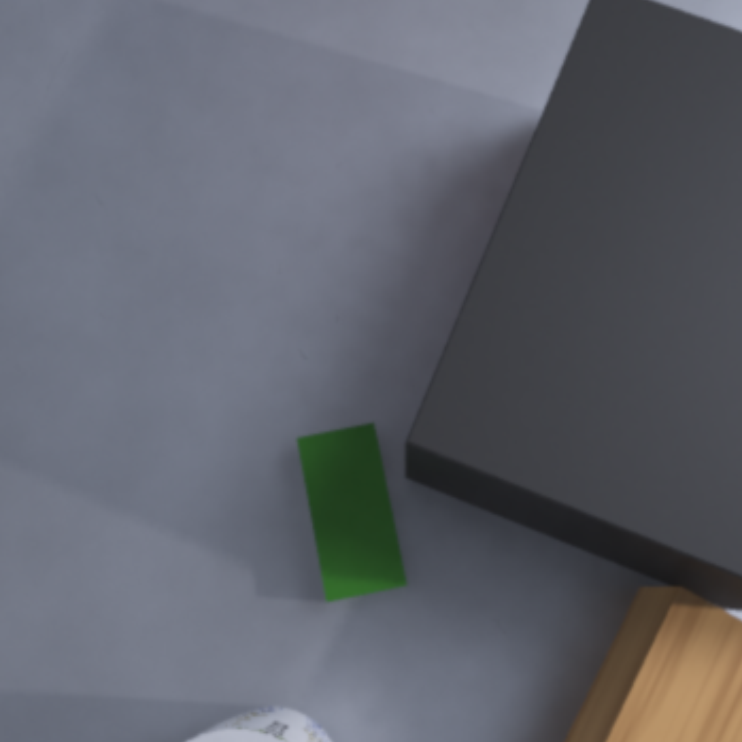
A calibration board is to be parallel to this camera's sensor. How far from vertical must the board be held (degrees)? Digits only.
74

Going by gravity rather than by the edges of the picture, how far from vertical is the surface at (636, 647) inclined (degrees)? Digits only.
0

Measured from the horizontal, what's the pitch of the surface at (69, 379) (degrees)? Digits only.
0

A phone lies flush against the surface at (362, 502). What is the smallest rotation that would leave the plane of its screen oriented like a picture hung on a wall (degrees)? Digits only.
90

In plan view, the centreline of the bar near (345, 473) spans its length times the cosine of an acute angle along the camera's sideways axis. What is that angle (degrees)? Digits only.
79

